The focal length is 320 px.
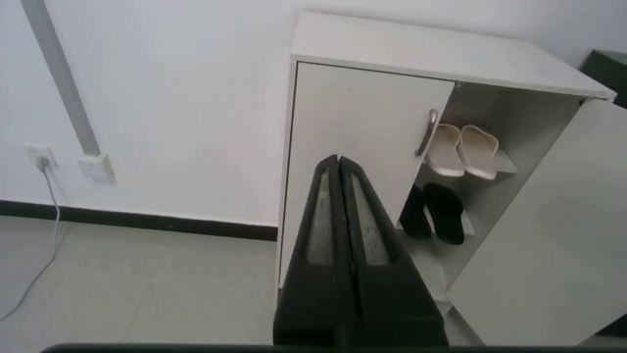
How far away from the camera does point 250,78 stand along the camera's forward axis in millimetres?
709

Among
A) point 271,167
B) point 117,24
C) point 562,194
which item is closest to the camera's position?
point 562,194

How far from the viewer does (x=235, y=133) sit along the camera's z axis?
0.799m

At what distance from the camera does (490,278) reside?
69.3 centimetres

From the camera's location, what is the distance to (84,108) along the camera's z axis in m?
0.761

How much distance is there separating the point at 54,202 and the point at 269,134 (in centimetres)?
70.0

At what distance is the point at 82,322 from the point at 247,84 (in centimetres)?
71.7

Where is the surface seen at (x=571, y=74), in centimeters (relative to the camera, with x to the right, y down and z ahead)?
(40.6, -16.6, 49.6)

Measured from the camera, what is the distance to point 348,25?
556 millimetres

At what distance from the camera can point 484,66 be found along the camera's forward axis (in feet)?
1.550

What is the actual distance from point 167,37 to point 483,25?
2.105 feet

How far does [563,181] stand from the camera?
20.66 inches

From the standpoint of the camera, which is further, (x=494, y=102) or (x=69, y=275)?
(x=69, y=275)

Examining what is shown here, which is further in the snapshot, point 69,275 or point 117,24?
point 69,275

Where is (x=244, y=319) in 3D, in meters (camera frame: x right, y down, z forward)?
(-0.178, 0.368, 0.849)

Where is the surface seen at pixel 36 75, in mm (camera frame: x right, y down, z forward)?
(-614, -235, 714)

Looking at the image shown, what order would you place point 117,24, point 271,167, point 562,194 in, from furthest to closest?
1. point 271,167
2. point 117,24
3. point 562,194

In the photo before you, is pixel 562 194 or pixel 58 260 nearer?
pixel 562 194

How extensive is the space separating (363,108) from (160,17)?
46.8 centimetres

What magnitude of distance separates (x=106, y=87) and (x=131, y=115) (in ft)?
0.253

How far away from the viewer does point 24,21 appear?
64.4 centimetres

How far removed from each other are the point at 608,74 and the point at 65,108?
3.856ft

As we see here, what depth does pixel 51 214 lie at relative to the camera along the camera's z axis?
990 millimetres
